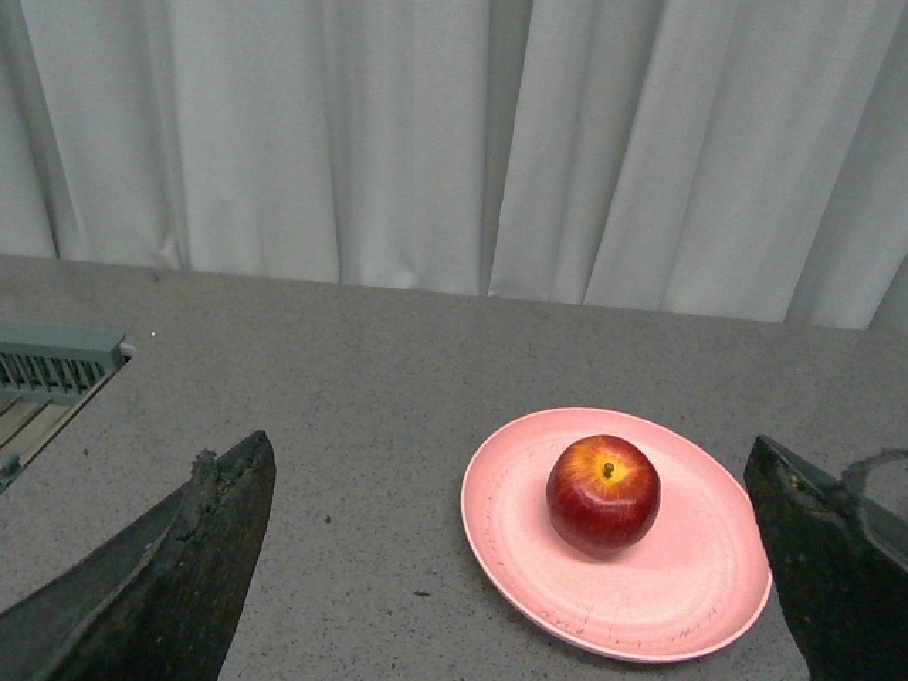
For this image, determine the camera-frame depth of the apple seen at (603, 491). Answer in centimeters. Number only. 37.8
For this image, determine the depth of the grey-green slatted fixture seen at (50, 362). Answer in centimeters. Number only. 60.6
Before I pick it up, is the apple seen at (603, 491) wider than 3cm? Yep.
